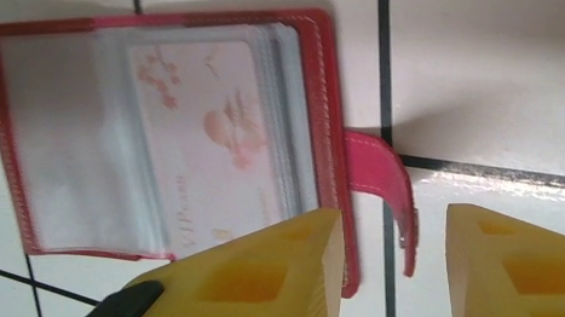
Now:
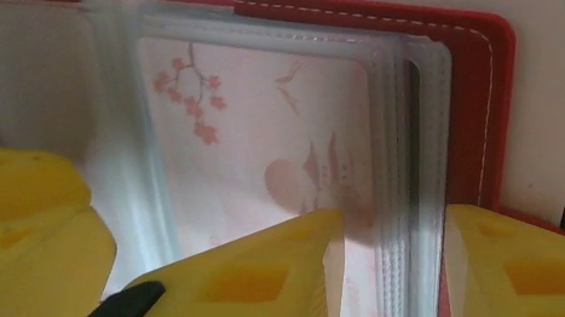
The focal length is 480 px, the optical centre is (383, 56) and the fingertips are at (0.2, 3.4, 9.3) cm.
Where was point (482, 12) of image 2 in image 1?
[311, 8]
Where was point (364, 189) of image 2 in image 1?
[258, 118]
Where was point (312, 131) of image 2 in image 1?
[227, 88]
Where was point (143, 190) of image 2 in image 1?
[132, 145]
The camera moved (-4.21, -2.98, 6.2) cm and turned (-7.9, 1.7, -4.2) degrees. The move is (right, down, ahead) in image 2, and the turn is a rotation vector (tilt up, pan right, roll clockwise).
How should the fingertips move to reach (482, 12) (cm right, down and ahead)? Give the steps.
Match in image 1: (311, 8)
Lens distortion: small
Corrected for the turn = (311, 8) rotated by (7.9, -1.7, 4.2) degrees = (301, -66)
Shift in x = 301 - 482 = -181 px
Pixels from centre = 301 - 383 = -82 px
Depth = (focal length * move right - pixels from centre * move ahead) / shift = (480 * (-4.21) - (-82) * 6.2) / (-181) = (-2020.8 - (-508.4)) / (-181) = -1512.4 / (-181) = 8.4 cm
Right of the camera = (x - centre x) * depth / focal length = (482 - 383) * 8.4 / 480 = 1.7 cm
Down from the camera = (y - centre y) * depth / focal length = (12 - 56) * 8.4 / 480 = -0.8 cm
From the fingertips = (right, down, depth) - fingertips = (1.7, -0.8, 8.4) - (0.2, 3.4, 9.3) = (1.5, -4.2, -0.9) cm
If I closed now, would that point be between the fingertips? no
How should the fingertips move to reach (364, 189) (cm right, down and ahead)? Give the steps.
Match in image 1: (258, 118)
Lens distortion: small
Corrected for the turn = (258, 118) rotated by (7.9, -1.7, 4.2) degrees = (242, 42)
Shift in y = 42 - 189 = -147 px
Pixels from centre = 42 - 56 = -14 px
Depth = (focal length * move down - pixels from centre * move ahead) / shift = (480 * (-2.98) - (-14) * 6.2) / (-147) = (-1430.4 - (-86.8)) / (-147) = -1343.6 / (-147) = 9.1 cm
Right of the camera = (x - centre x) * depth / focal length = (364 - 383) * 9.1 / 480 = -0.4 cm
Down from the camera = (y - centre y) * depth / focal length = (189 - 56) * 9.1 / 480 = 2.5 cm
From the fingertips = (right, down, depth) - fingertips = (-0.4, 2.5, 9.1) - (0.2, 3.4, 9.3) = (-0.6, -0.9, -0.2) cm
If I closed now, would that point be between the fingertips? yes
